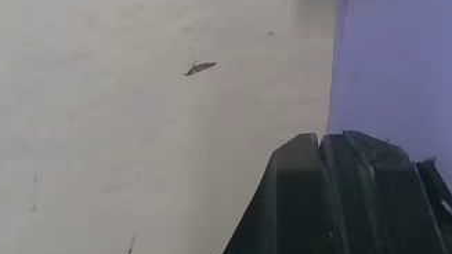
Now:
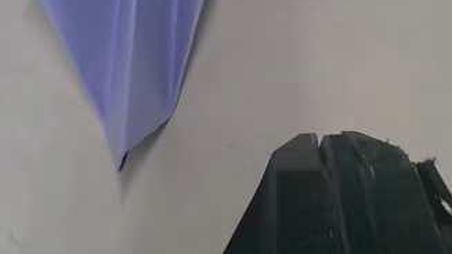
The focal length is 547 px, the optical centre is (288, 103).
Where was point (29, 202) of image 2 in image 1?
out of view
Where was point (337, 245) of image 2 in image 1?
on the gripper
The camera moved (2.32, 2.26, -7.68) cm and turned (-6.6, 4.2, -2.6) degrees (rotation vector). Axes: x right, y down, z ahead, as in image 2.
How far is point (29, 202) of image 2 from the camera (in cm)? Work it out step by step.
Same point in image 1: out of view, so can't triangulate
Depth by eye ~ 15.8 cm
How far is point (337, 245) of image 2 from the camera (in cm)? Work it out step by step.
Same point in image 1: it moves with the camera, so can't triangulate
Depth by eye ~ 6.3 cm
